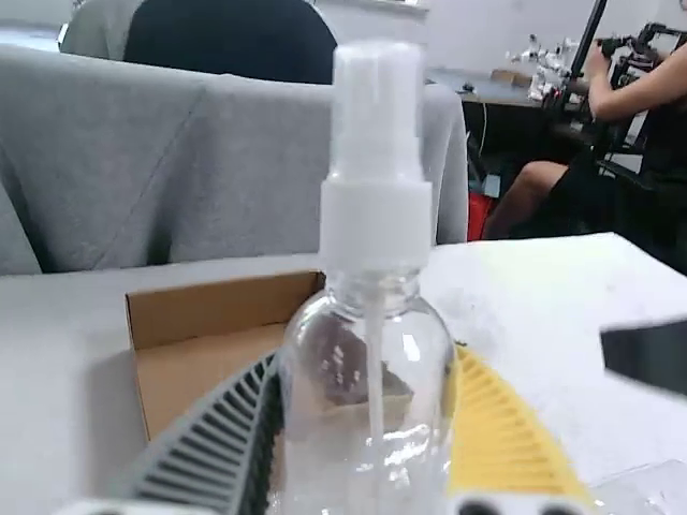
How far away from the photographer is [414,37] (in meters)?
2.52

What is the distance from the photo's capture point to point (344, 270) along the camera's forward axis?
98 mm

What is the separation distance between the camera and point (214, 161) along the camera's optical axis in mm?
432

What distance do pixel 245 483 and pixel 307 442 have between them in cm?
2.9

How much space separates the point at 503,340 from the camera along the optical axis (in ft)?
1.48

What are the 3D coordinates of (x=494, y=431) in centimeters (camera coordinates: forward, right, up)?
(9.3, 2.9, -3.3)

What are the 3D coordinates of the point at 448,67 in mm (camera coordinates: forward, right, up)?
(2642, 561, 1043)

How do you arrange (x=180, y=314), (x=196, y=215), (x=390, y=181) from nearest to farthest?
(x=390, y=181) → (x=180, y=314) → (x=196, y=215)

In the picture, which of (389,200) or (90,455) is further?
(90,455)

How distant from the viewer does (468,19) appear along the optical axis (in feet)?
8.39

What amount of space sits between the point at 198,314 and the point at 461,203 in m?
0.35

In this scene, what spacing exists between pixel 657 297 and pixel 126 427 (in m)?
0.57

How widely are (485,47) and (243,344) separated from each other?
8.858 ft

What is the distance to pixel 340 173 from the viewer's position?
94 mm

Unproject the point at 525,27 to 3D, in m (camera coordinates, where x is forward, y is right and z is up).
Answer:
(2.655, 0.985, 1.264)

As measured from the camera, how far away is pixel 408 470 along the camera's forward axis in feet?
0.35

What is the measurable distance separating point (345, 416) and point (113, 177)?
38.6cm

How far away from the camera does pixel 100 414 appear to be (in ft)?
1.05

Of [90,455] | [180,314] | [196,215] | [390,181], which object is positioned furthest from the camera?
[196,215]

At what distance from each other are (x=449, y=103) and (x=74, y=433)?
442 millimetres

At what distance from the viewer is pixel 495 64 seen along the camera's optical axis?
270.7 cm

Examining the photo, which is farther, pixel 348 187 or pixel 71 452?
pixel 71 452

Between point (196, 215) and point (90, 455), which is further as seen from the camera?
point (196, 215)
